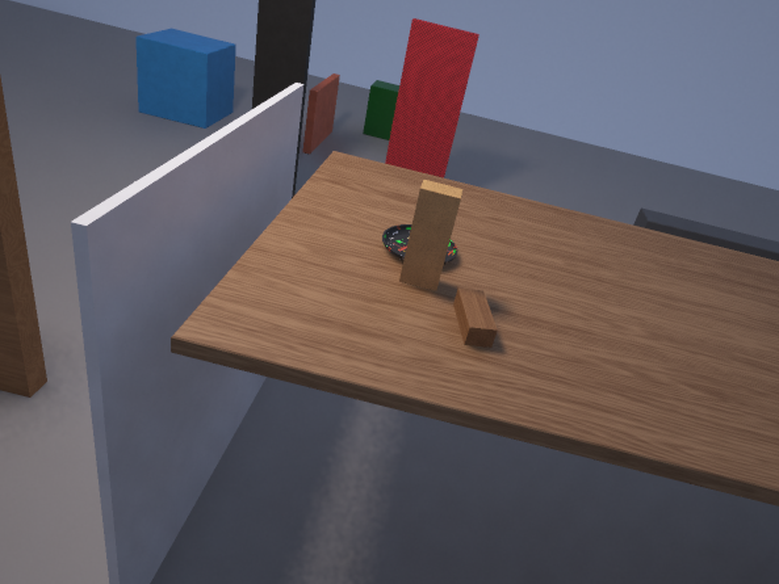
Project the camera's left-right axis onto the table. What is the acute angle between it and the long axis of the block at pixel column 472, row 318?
86 deg
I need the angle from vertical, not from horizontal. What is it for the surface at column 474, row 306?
90 deg
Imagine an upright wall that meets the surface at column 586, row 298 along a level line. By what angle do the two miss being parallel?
90 deg
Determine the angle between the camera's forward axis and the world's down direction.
57 deg
